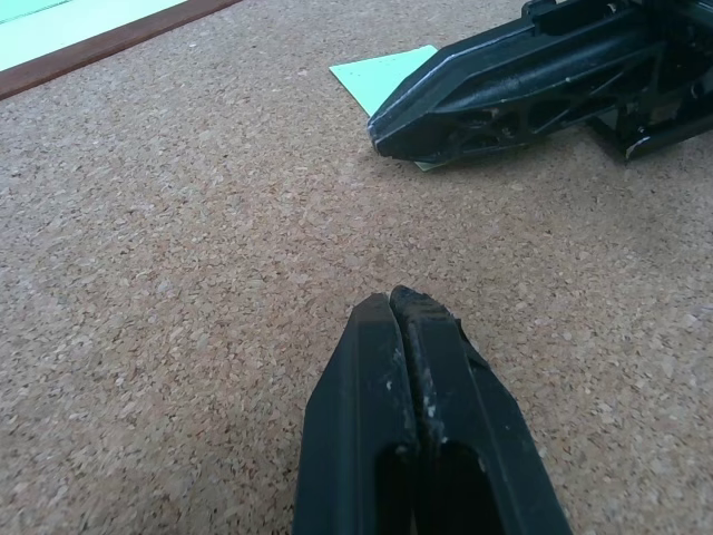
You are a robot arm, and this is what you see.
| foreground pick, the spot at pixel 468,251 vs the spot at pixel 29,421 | The spot at pixel 29,421. |
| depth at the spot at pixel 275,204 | 13.2 cm. |
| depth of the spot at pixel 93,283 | 11.3 cm. |
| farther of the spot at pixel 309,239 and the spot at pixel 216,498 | The spot at pixel 309,239. |
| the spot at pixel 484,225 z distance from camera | 12.6 cm. |
